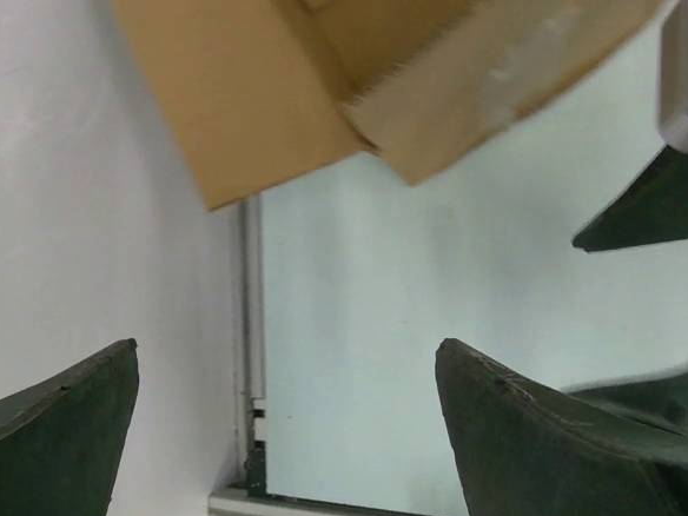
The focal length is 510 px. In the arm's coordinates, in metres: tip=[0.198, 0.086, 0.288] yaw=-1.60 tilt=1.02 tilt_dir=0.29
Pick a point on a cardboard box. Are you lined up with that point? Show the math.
Cardboard box: pixel (296, 83)
Where the gripper would land, going straight down: (452, 330)
Gap right in the image ≈ -0.060 m
Gap up in the image ≈ 0.151 m
Image right, in the arm's axes = (cos(yaw), sin(yaw)) = (cos(-1.60), sin(-1.60)) = (-0.029, -1.000)
Image up, in the arm's axes = (-sin(yaw), cos(yaw)) = (1.000, -0.029)
Move = gap right × image right + gap up × image up = -0.060 × (-0.029, -1.000) + 0.151 × (1.000, -0.029) = (0.153, 0.056) m
Target = tip + move = (0.198, 0.086) + (0.153, 0.056) = (0.351, 0.142) m
Length of the move = √(0.153² + 0.056²) = 0.163 m
Lined up (within 0.02 m)? 0.163 ≥ 0.02, so no
